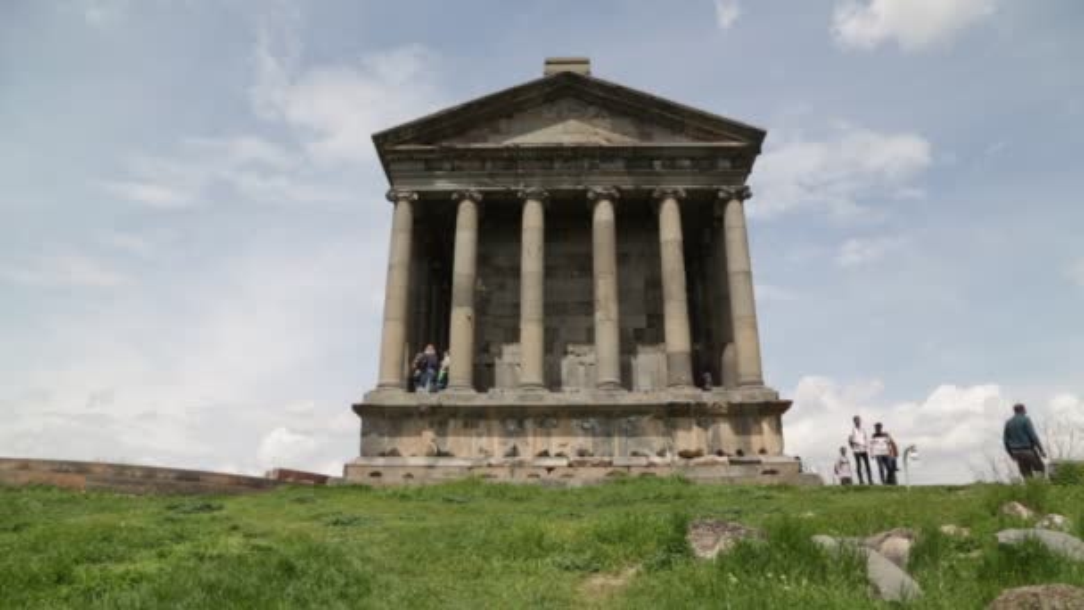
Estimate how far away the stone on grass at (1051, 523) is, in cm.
826.6
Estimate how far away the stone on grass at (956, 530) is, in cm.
835.9
